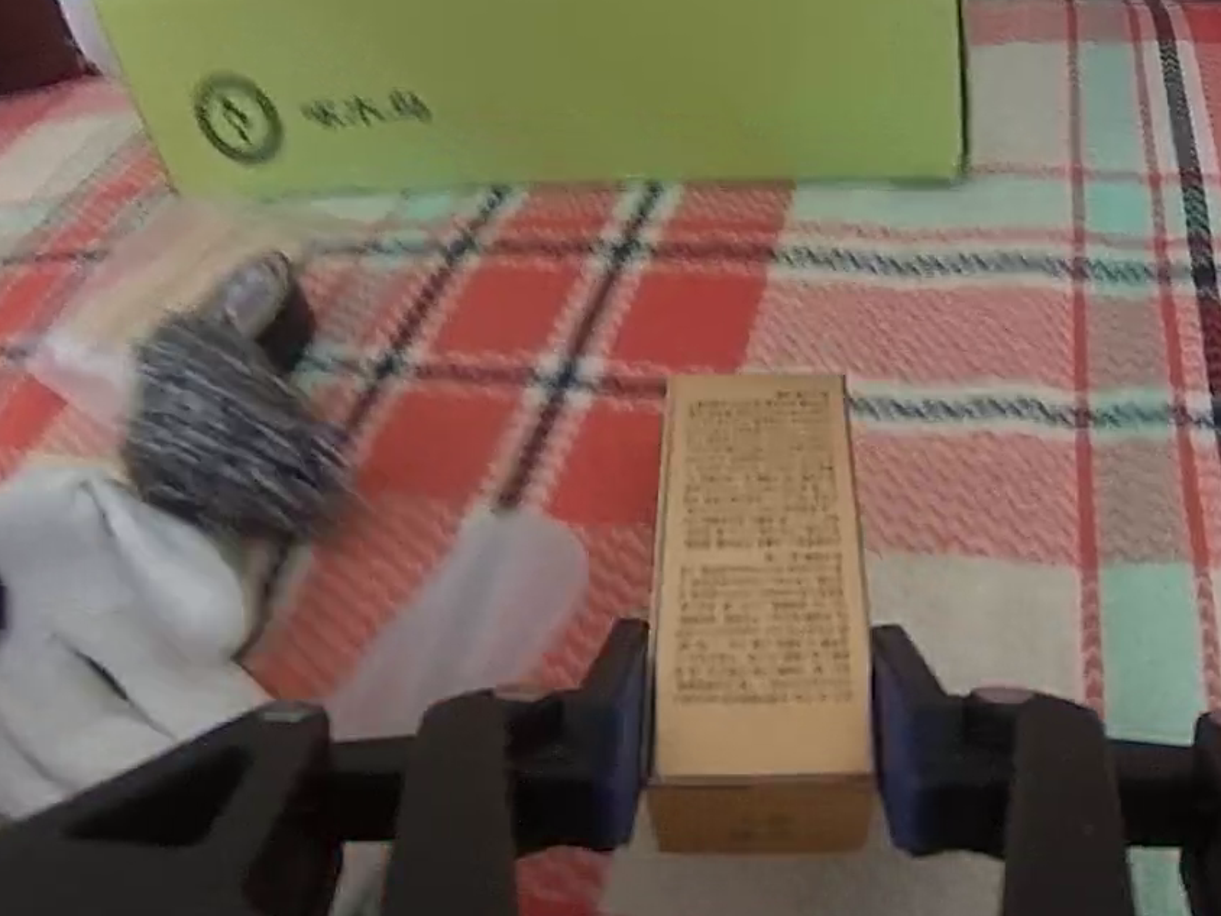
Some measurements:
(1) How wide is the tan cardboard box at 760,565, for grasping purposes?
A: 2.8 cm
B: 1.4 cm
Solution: A
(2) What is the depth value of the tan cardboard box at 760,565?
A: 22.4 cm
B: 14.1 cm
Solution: B
